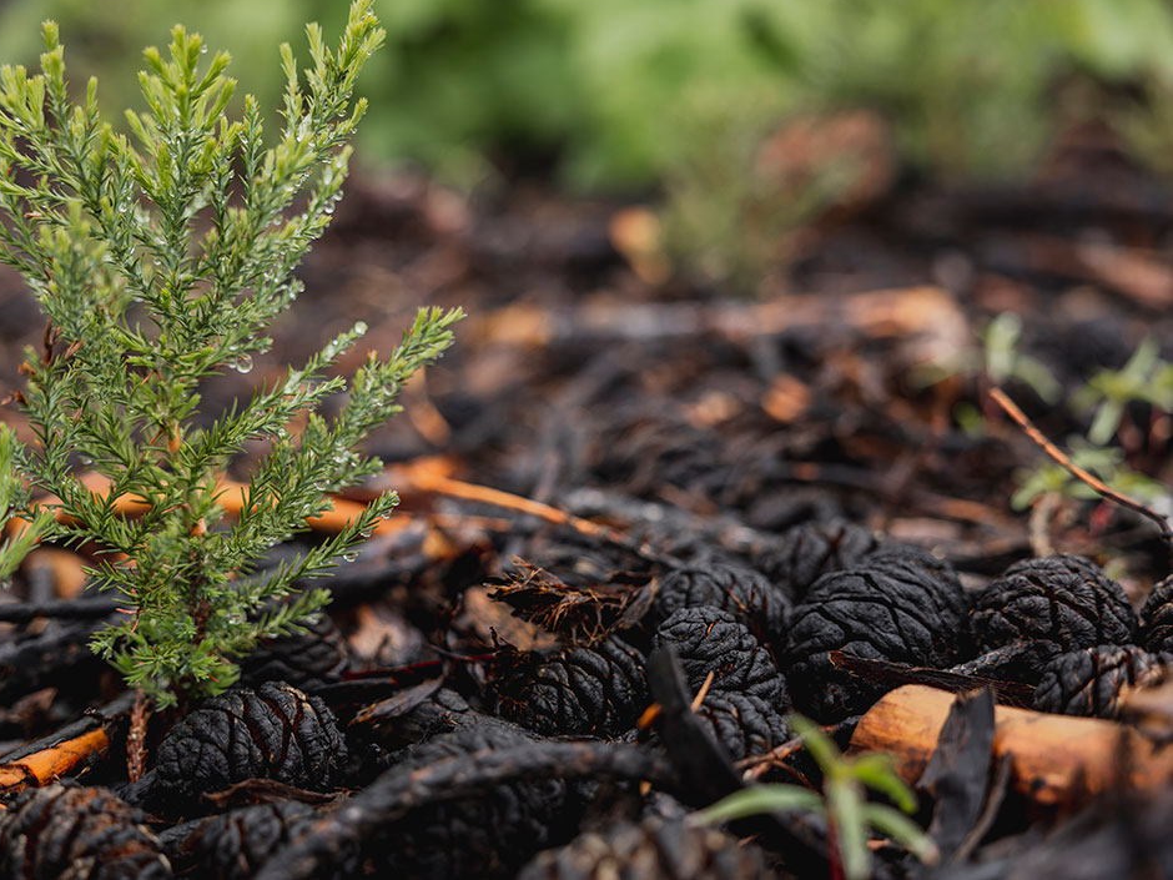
- What's the spatial distance between the small green seedling sprout at column 175, row 321 and the thin dry twig at column 137, row 735, in m?
- 0.115 m
- what is distance of the charred twig at column 0, row 673 to the camera
[m]
- 0.403 m
- At what distance from the camera does the orange wood chip at column 48, row 762 appear, in m?
- 0.356 m
- Report the depth value at the small green seedling sprout at column 175, row 321. [m]
- 0.326 m
- please estimate depth for the burned pine cone at column 248, row 744
[m]
- 0.336 m
- Would you say the thin dry twig at column 137, row 735 lies more than 0.15 m from where the camera is? Write 1 for yes and 0 for no.
- 1
